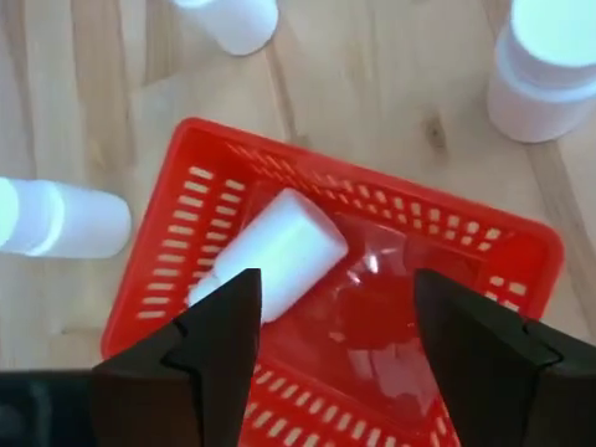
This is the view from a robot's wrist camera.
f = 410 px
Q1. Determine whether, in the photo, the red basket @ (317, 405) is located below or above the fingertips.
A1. below

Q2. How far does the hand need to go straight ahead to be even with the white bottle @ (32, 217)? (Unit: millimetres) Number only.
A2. 81

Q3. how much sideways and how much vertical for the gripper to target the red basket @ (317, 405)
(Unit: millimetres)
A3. 7 left, then 87 down

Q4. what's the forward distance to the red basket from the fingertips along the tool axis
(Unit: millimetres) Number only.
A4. 46

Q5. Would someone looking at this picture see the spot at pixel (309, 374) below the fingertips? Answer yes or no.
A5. yes

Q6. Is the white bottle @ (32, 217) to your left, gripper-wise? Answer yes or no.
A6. yes

